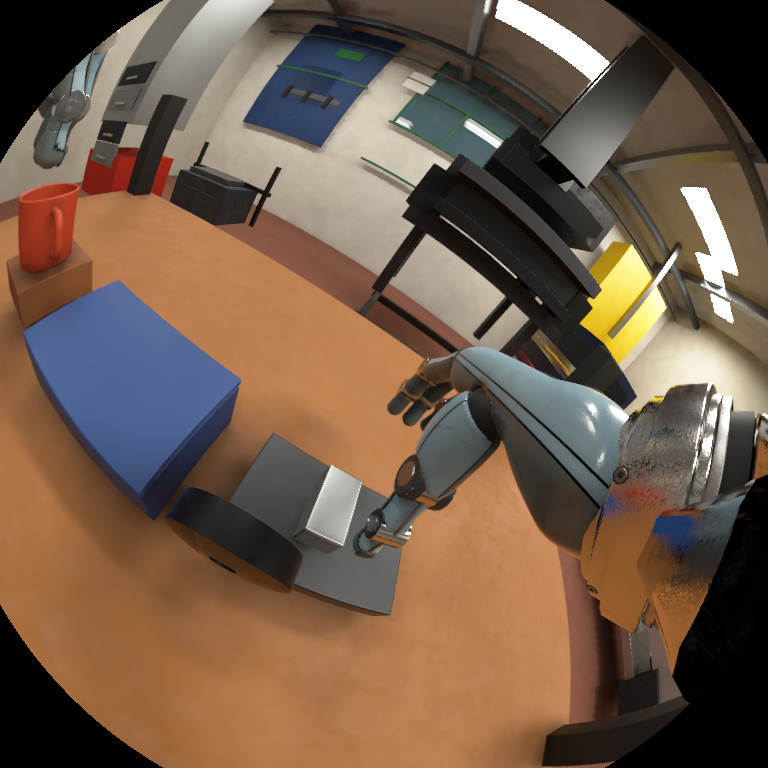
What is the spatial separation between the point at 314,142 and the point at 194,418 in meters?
5.158

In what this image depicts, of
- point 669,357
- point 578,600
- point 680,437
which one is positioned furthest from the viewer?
point 669,357

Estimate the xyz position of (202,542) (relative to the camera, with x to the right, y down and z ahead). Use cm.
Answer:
(-9.4, 8.2, 9.9)

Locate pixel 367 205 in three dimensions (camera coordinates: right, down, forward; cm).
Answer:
(-27.4, -295.9, 374.1)

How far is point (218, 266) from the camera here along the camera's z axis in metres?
0.442

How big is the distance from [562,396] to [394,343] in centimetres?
58.5

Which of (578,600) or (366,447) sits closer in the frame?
(366,447)

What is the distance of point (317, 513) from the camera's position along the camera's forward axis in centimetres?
16.1

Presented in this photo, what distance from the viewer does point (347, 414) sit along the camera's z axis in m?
0.380

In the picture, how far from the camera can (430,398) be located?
236 millimetres

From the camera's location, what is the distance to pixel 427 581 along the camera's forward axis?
0.822 feet

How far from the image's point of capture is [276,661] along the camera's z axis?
118 mm

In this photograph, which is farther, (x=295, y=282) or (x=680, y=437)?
(x=295, y=282)

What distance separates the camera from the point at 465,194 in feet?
4.522

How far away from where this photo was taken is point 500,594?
0.278 m

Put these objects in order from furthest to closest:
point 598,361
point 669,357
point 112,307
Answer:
point 669,357 > point 598,361 > point 112,307

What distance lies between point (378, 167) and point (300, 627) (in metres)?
4.810

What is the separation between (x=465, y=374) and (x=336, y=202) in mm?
4847

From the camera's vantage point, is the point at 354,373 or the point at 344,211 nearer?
the point at 354,373

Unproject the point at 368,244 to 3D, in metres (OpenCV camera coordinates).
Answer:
(-0.263, -2.369, 4.108)

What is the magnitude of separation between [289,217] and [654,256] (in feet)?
23.579

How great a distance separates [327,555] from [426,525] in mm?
173

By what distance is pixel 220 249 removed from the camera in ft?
1.608
